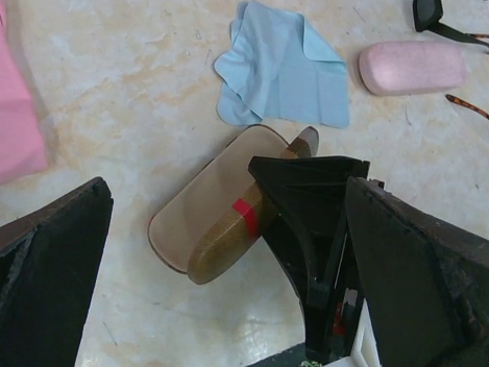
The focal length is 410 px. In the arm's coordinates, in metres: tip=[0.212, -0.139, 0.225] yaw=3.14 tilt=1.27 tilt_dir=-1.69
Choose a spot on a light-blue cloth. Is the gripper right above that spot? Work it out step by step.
Light-blue cloth: pixel (279, 70)
Where the gripper would land: (141, 249)
Gap right in the image ≈ 0.133 m
Gap up in the image ≈ 0.192 m
Image right, in the arm's axes = (cos(yaw), sin(yaw)) = (cos(3.14), sin(3.14)) = (-1.000, 0.002)
Image up, in the arm's axes = (-sin(yaw), cos(yaw)) = (-0.002, -1.000)
Move = gap right × image right + gap up × image up = 0.133 × (-1.000, 0.002) + 0.192 × (-0.002, -1.000) = (-0.133, -0.192) m
Target = tip + move = (0.212, -0.139) + (-0.133, -0.192) = (0.079, -0.331) m
Distance to move = √((-0.133)² + (-0.192)²) = 0.234 m
Lined up (within 0.02 m)? 0.234 ≥ 0.02, so no
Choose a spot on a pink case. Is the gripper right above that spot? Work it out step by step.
Pink case: pixel (395, 68)
Where the gripper would land: (141, 249)
Gap right in the image ≈ 0.266 m
Gap up in the image ≈ 0.206 m
Image right, in the arm's axes = (cos(yaw), sin(yaw)) = (cos(3.14), sin(3.14)) = (-1.000, 0.002)
Image up, in the arm's axes = (-sin(yaw), cos(yaw)) = (-0.002, -1.000)
Move = gap right × image right + gap up × image up = 0.266 × (-1.000, 0.002) + 0.206 × (-0.002, -1.000) = (-0.266, -0.205) m
Target = tip + move = (0.212, -0.139) + (-0.266, -0.205) = (-0.054, -0.344) m
Distance to move = √((-0.266)² + (-0.205)²) = 0.336 m
Lined up (within 0.02 m)? 0.336 ≥ 0.02, so no
